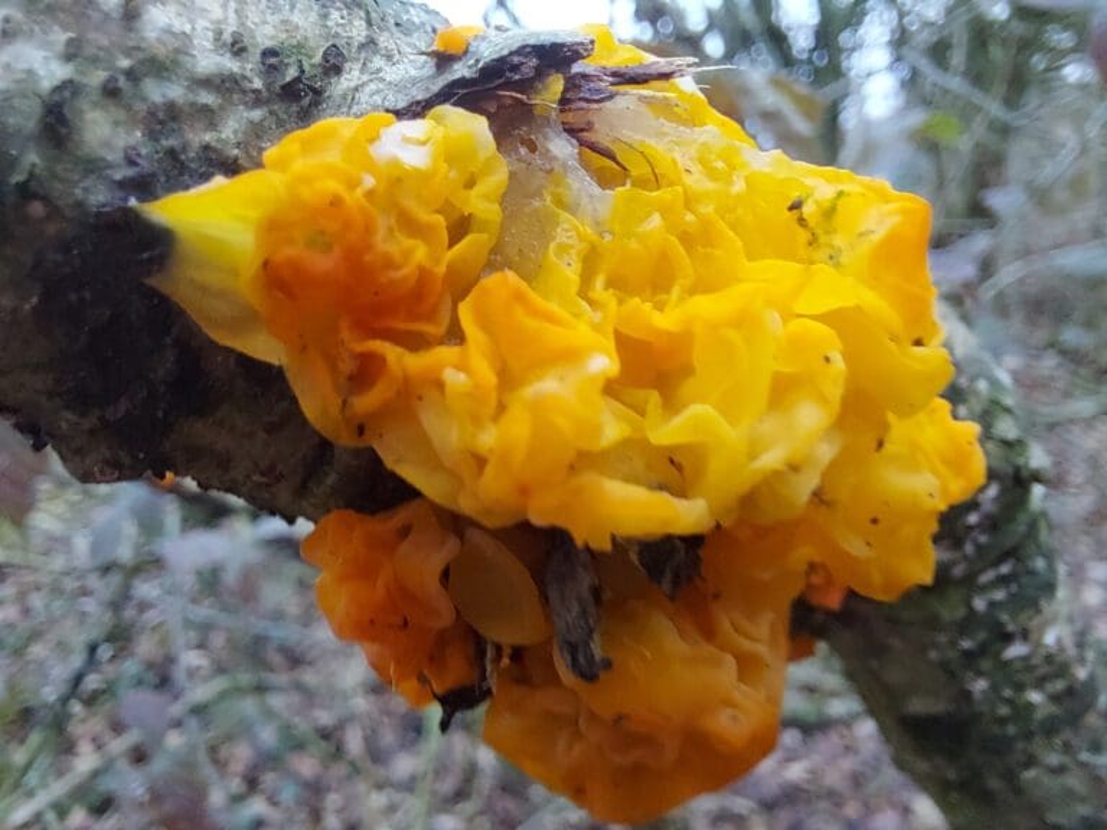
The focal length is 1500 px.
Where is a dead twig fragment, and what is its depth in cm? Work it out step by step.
Location: (574, 607)
Opposite edges: (561, 532), (590, 682)
Size in the image = √((590 − 561)² + (682 − 532)²) = 153 px
Real size ≈ 1.3 cm
Distance = focal length × real size ÷ size in the image = 1500 × 1.3 ÷ 153 = 12.7 cm
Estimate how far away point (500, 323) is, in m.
0.118
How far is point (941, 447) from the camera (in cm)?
13.9
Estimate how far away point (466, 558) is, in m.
0.130
